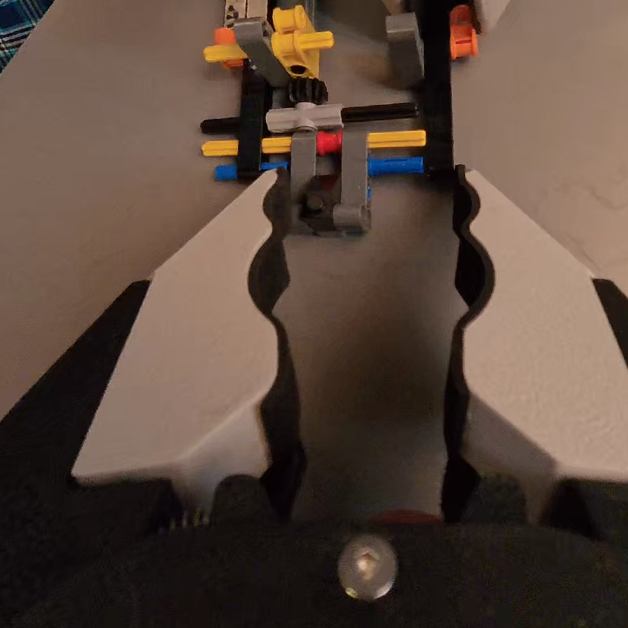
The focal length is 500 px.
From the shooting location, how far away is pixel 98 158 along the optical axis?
0.17m

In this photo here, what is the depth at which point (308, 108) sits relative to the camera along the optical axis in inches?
5.75

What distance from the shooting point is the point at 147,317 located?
0.09 m

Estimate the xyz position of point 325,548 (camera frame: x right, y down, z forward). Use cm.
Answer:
(0.2, 2.2, 5.6)

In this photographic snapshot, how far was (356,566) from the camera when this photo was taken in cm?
5.6

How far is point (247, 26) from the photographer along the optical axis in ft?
0.42

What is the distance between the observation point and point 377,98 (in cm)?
15.2

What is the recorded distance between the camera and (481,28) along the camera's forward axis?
5.18 inches

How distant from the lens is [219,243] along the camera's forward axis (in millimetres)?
102

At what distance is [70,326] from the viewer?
0.17 meters
